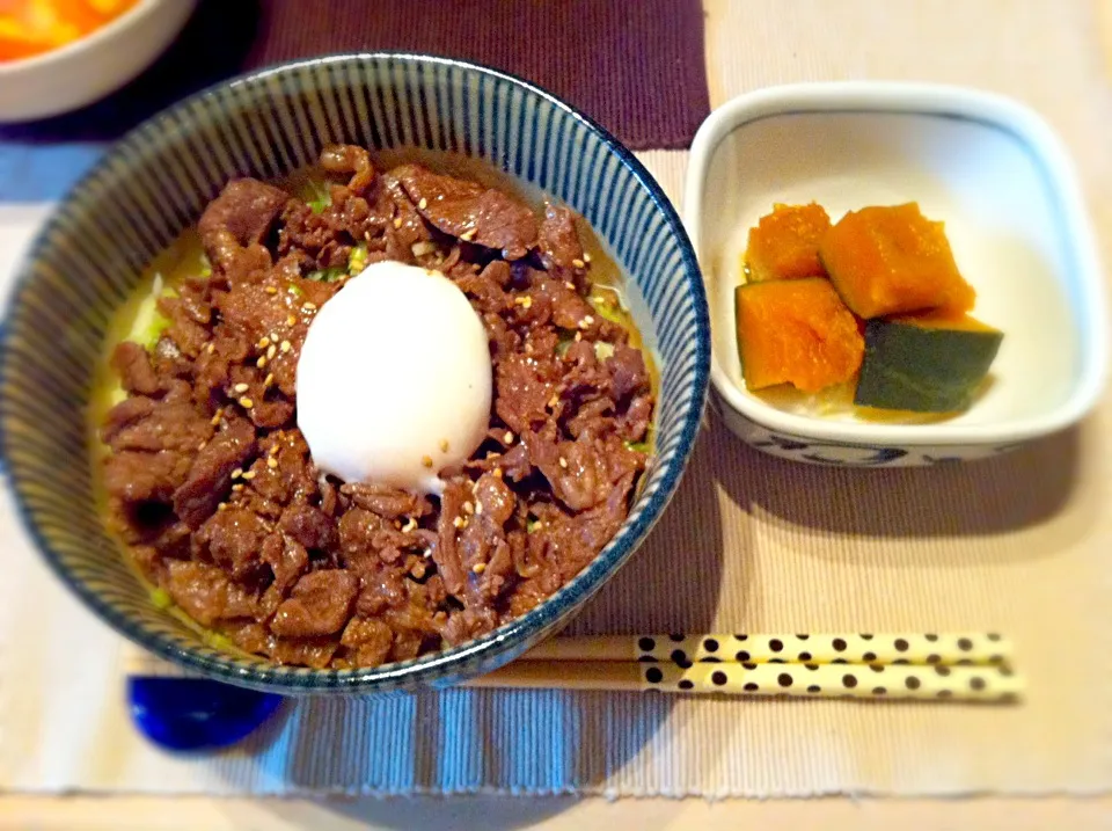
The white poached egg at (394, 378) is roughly 4.5 cm across.
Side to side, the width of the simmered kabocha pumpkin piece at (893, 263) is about 3.2 cm.
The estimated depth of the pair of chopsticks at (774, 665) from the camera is 27.0 cm.
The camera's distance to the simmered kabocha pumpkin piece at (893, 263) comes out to 29.1 cm.
